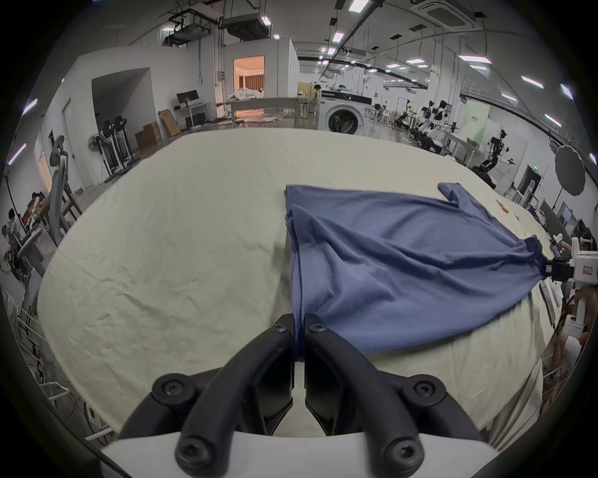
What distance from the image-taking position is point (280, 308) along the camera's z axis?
0.19 meters

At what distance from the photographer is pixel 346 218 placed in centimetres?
28.7

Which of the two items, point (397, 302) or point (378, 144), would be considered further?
point (378, 144)

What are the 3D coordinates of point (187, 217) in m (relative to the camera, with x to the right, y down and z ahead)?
(-0.210, -0.042, 0.288)

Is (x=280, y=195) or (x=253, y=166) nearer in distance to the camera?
(x=280, y=195)

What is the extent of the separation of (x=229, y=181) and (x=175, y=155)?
1.461ft

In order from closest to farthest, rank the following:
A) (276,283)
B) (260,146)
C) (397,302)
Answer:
(397,302), (276,283), (260,146)

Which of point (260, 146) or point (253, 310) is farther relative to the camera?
point (260, 146)

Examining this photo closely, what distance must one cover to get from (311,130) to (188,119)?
18.865 feet

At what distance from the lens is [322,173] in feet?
1.42

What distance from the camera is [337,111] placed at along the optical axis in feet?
5.36

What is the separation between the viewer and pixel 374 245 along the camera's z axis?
0.21m

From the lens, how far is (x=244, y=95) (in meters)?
1.50

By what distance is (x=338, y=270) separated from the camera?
0.18 m

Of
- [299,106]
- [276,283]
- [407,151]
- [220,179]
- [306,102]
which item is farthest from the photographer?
[306,102]

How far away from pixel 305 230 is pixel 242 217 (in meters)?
0.12

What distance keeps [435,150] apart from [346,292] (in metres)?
5.47

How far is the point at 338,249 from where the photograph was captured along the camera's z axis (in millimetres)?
215

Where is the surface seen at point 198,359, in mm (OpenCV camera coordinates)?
(-108, 128, 138)

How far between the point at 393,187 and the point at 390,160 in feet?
0.86

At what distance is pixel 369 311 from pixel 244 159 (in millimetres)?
508

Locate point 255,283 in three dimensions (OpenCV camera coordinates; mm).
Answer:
(-54, 55, 211)

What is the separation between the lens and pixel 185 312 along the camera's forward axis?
0.564 feet
